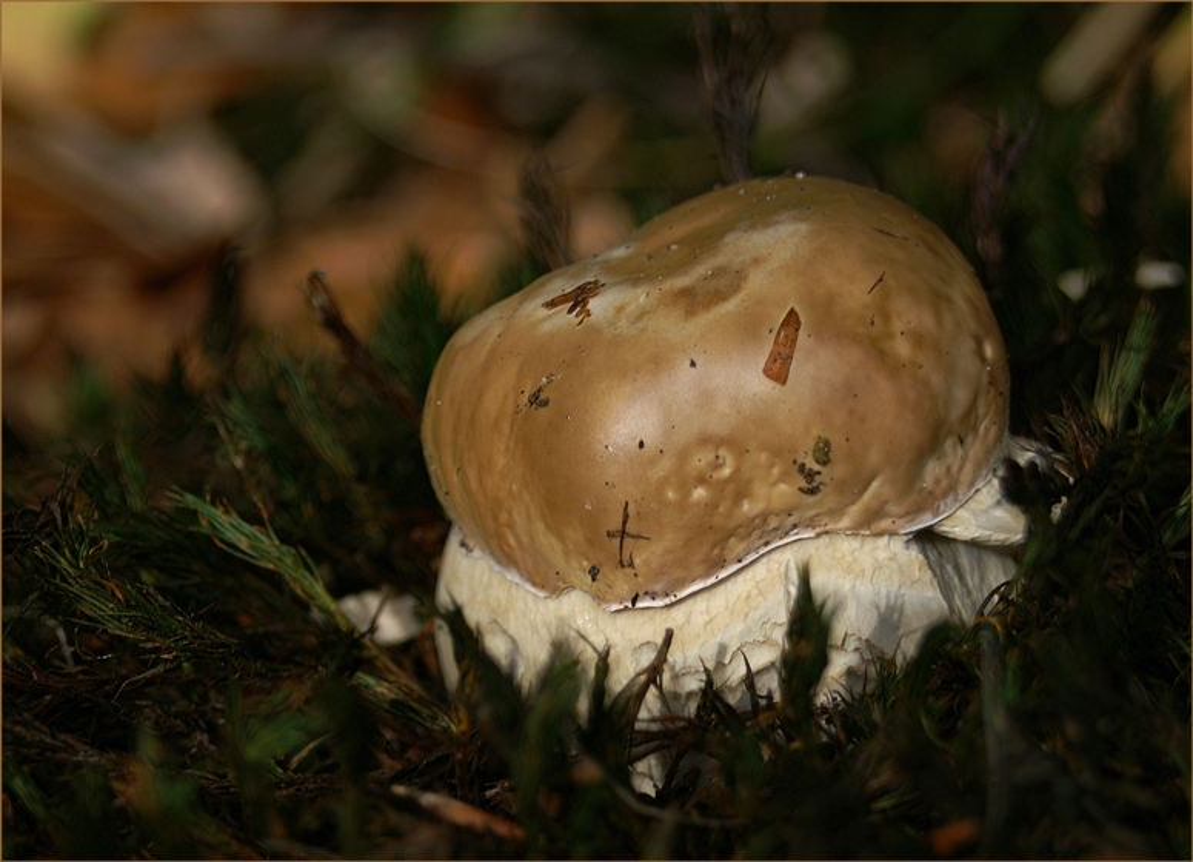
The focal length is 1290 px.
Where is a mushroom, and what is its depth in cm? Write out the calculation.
Pixel: (727, 444)
Opposite edges: (450, 536), (1004, 356)
Apparent span = √((1004 - 450)² + (536 - 356)²) = 583 px
True span ≈ 7.0 cm
Distance = focal length · true span / apparent span = 1290 · 7.0 / 583 = 15.5 cm
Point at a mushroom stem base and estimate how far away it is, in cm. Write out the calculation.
Pixel: (731, 614)
Opposite edges: (441, 638), (1009, 578)
Apparent span = √((1009 - 441)² + (638 - 578)²) = 571 px
True span ≈ 6.9 cm
Distance = focal length · true span / apparent span = 1290 · 6.9 / 571 = 15.6 cm
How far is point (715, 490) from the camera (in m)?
0.15
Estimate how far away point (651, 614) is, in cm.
15.8
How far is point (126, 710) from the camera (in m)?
0.17
